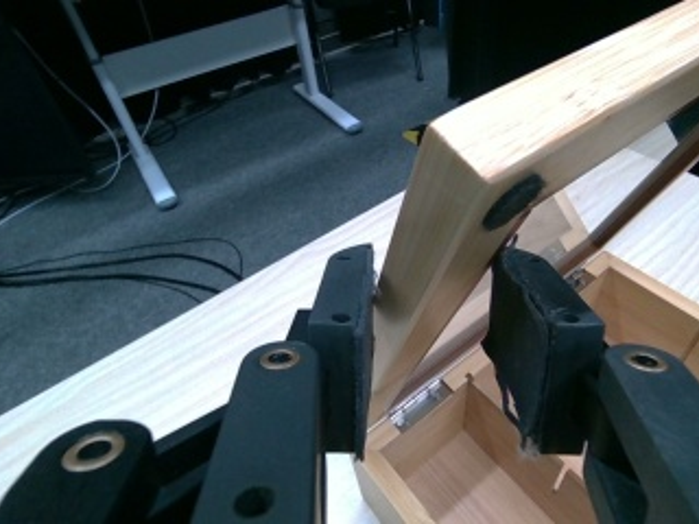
- Taking depth into account, what's the distance between pixel (36, 136) and pixel (171, 88)? [metres] Roughly is fine.
- 0.7 meters
- How far is pixel (335, 60) from where the picture was taken? [metres] Roughly is fine.
- 2.6 meters
- Would pixel (551, 487) be farther from the viewpoint than pixel (348, 494)?
- no
- Who is nearer to the camera, pixel (492, 429) or pixel (171, 88)?
- pixel (492, 429)
- Is pixel (265, 51) or is pixel (36, 136) the farther one from the camera?
- pixel (265, 51)
- Estimate, in the real 3D scene, the distance from pixel (492, 429) to pixel (335, 60). [metres] Roughly is fine.
- 2.6 meters
- If you stretched a string from pixel (551, 487) straight to pixel (265, 51), how long would it be? [metres] Roughly is fine.
- 2.1 meters
